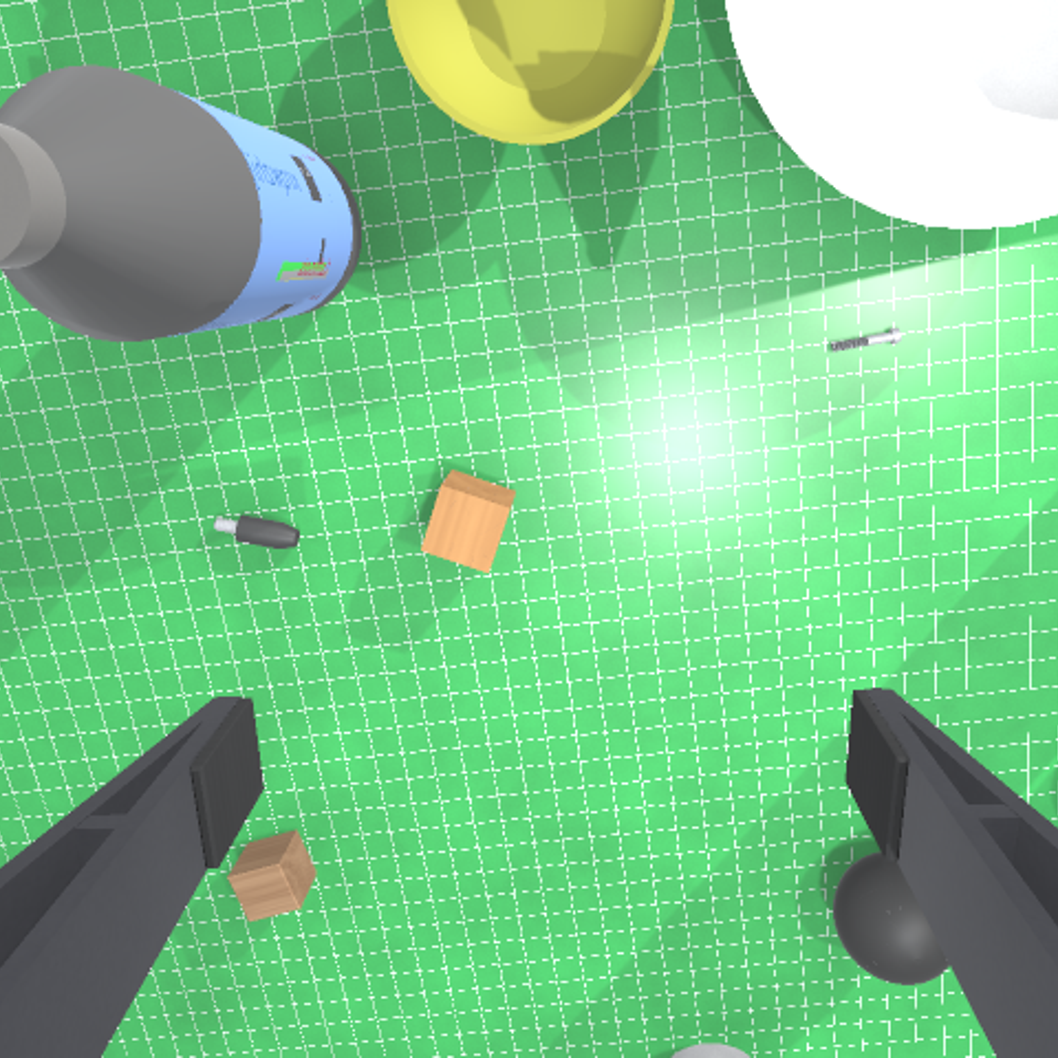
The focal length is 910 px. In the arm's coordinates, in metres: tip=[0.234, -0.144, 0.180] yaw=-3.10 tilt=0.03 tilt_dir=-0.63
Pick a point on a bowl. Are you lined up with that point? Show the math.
Bowl: at (530, 60)
Spot straight below the gripper: (582, 422)
Offset right in the picture ~ -0.017 m
Offset up in the picture ~ 0.139 m
Picture right, in the arm's axes = (cos(yaw), sin(yaw)) = (cos(-3.10), sin(-3.10)) = (-0.999, -0.042)
Picture up, in the arm's axes = (-sin(yaw), cos(yaw)) = (0.042, -0.999)
Move = offset right * picture right + offset up * picture up = -0.017 * (-0.999, -0.042) + 0.139 * (0.042, -0.999) = (0.023, -0.138) m
Target = tip + move = (0.234, -0.144) + (0.023, -0.138) = (0.257, -0.282) m
Distance to move = sqrt(0.023**2 + (-0.138)**2) = 0.140 m
Lined up (within 0.02 m)? 0.140 >= 0.02, so no
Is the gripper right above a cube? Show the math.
Cube: at (468, 521)
Spot straight below the gripper: (582, 422)
Offset right in the picture ~ -0.046 m
Offset up in the picture ~ -0.035 m
Picture right, in the arm's axes = (cos(yaw), sin(yaw)) = (cos(-3.10), sin(-3.10)) = (-0.999, -0.042)
Picture up, in the arm's axes = (-sin(yaw), cos(yaw)) = (0.042, -0.999)
Move = offset right * picture right + offset up * picture up = -0.046 * (-0.999, -0.042) + (-0.035) * (0.042, -0.999) = (0.044, 0.037) m
Target = tip + move = (0.234, -0.144) + (0.044, 0.037) = (0.278, -0.107) m
Distance to move = sqrt(0.044**2 + 0.037**2) = 0.057 m
Lined up (within 0.02 m)? 0.057 >= 0.02, so no
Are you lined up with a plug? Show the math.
Plug: at (261, 532)
Spot straight below the gripper: (582, 422)
Offset right in the picture ~ -0.140 m
Offset up in the picture ~ -0.044 m
Picture right, in the arm's axes = (cos(yaw), sin(yaw)) = (cos(-3.10), sin(-3.10)) = (-0.999, -0.042)
Picture up, in the arm's axes = (-sin(yaw), cos(yaw)) = (0.042, -0.999)
Move = offset right * picture right + offset up * picture up = -0.140 * (-0.999, -0.042) + (-0.044) * (0.042, -0.999) = (0.138, 0.050) m
Target = tip + move = (0.234, -0.144) + (0.138, 0.050) = (0.372, -0.094) m
Distance to move = sqrt(0.138**2 + 0.050**2) = 0.147 m
Lined up (within 0.02 m)? 0.147 >= 0.02, so no
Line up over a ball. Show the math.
Ball: at (884, 924)
Spot straight below the gripper: (582, 422)
Offset right in the picture ~ 0.129 m
Offset up in the picture ~ -0.214 m
Picture right, in the arm's axes = (cos(yaw), sin(yaw)) = (cos(-3.10), sin(-3.10)) = (-0.999, -0.042)
Picture up, in the arm's axes = (-sin(yaw), cos(yaw)) = (0.042, -0.999)
Move = offset right * picture right + offset up * picture up = 0.129 * (-0.999, -0.042) + (-0.214) * (0.042, -0.999) = (-0.138, 0.208) m
Target = tip + move = (0.234, -0.144) + (-0.138, 0.208) = (0.096, 0.064) m
Distance to move = sqrt((-0.138)**2 + 0.208**2) = 0.250 m
Lined up before moving (within 0.02 m)? 0.250 >= 0.02, so no
